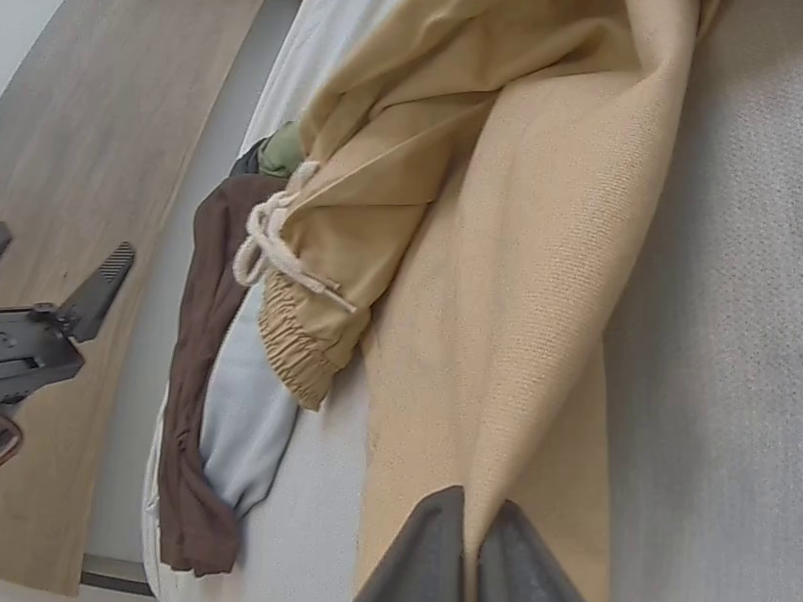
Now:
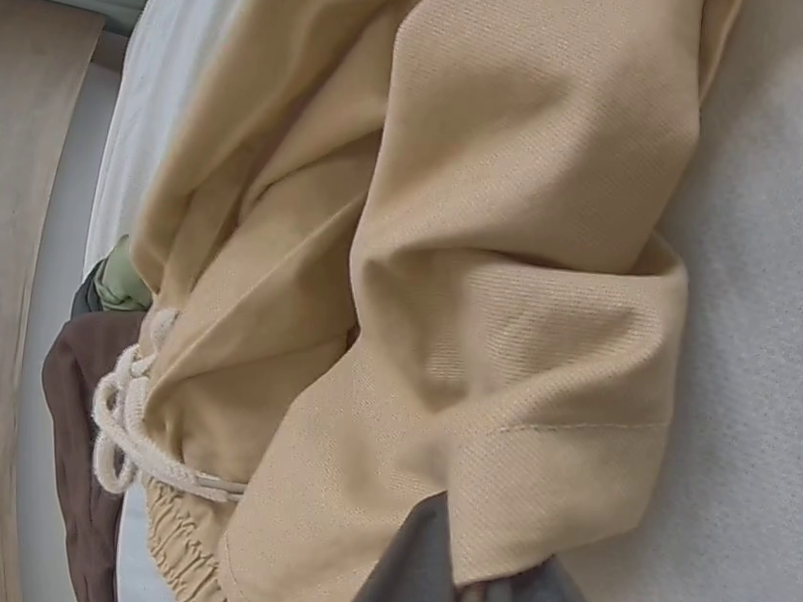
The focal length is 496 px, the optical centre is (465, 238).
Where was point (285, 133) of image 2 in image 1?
[417, 68]
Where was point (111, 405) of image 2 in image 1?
[260, 221]
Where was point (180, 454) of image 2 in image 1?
[298, 255]
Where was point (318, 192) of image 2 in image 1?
[424, 114]
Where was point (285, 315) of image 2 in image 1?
[392, 181]
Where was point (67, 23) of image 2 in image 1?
out of view
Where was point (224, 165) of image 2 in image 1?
[376, 80]
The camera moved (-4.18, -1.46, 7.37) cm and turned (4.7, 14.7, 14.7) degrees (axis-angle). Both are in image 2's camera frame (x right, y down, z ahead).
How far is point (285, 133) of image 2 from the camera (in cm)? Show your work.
Same point in image 1: (417, 68)
Lens distortion: too large to triangulate
Depth ≈ 13.5 cm
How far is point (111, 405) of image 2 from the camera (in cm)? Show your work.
Same point in image 1: (260, 221)
Lens distortion: too large to triangulate
Depth ≈ 17.3 cm
